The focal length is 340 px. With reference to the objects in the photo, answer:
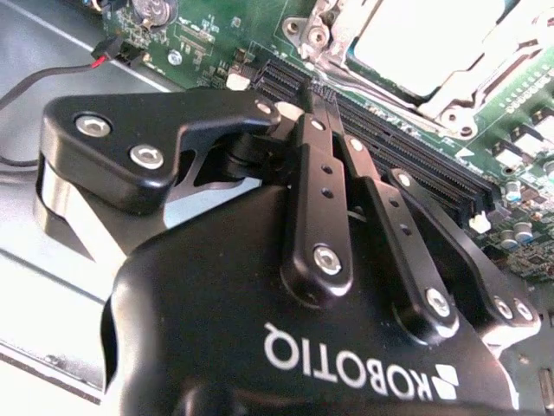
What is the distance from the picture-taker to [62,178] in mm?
84

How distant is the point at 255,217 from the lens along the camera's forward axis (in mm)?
86

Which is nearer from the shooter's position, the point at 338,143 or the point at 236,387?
the point at 236,387

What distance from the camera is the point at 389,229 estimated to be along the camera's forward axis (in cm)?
9.5

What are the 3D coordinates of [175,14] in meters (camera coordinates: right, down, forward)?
(-0.052, -0.098, 0.177)

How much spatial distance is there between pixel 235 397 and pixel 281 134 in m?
0.095

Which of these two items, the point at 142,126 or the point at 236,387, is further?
the point at 142,126

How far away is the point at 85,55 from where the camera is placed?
0.200m

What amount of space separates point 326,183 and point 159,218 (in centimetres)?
4.7

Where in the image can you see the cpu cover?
[472, 87]

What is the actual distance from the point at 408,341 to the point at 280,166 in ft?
0.243

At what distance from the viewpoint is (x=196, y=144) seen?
0.107 m

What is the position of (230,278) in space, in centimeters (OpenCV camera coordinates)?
(-0.9, 1.5, 6.9)

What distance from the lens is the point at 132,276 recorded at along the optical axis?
0.206ft

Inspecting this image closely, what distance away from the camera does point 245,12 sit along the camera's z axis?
16.9cm

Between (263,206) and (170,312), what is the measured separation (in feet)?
0.130

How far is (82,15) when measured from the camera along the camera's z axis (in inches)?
7.72

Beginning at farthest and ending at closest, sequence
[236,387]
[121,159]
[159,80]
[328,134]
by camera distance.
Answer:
[159,80], [328,134], [121,159], [236,387]
